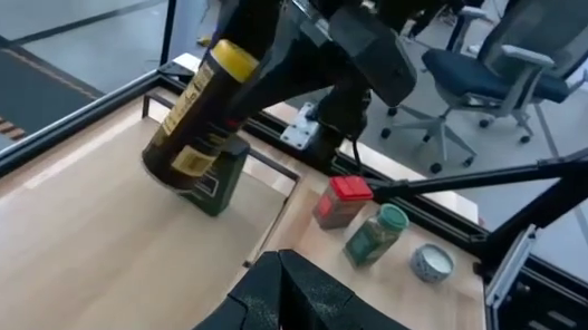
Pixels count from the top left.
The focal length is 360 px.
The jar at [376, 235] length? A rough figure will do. 4 inches
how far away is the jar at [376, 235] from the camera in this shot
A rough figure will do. 20 inches
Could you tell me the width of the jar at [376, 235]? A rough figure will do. 2 inches
